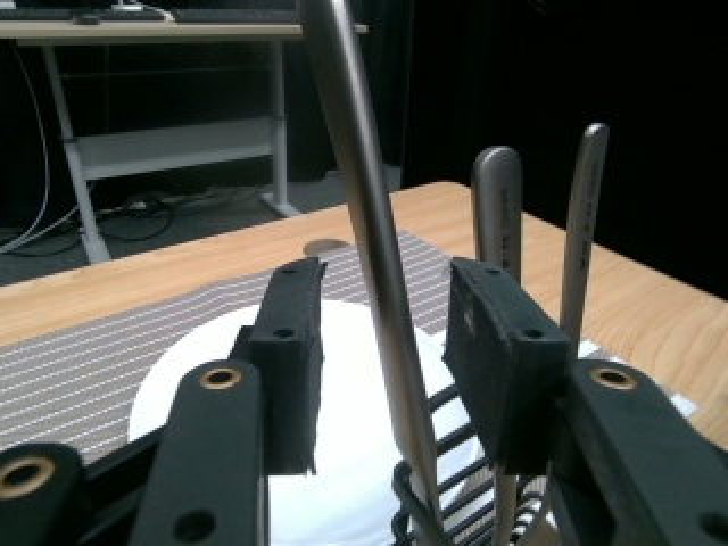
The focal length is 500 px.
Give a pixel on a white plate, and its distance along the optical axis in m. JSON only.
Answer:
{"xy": [351, 403], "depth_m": 0.308}

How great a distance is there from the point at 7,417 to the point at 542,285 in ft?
1.381

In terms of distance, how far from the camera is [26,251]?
5.408 feet

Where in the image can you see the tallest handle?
[371,249]

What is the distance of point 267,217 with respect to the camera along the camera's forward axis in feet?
6.561

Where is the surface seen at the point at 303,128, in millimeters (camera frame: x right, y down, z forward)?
(-286, -677, 2304)

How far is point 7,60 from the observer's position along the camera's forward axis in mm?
1512

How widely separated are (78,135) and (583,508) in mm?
2008

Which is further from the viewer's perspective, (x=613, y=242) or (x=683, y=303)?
(x=613, y=242)

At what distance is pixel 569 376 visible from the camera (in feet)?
0.244

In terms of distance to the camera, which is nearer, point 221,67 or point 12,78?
point 12,78

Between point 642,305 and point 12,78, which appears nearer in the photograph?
point 642,305

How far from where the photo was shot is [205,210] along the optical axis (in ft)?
6.613

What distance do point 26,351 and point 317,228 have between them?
0.952 ft

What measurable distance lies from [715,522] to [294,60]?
2.284m

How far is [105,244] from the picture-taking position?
5.649 feet

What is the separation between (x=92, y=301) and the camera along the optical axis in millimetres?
389

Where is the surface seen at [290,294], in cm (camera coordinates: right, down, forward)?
(-1.4, 0.4, 8.9)

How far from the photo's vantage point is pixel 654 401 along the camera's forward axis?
68mm
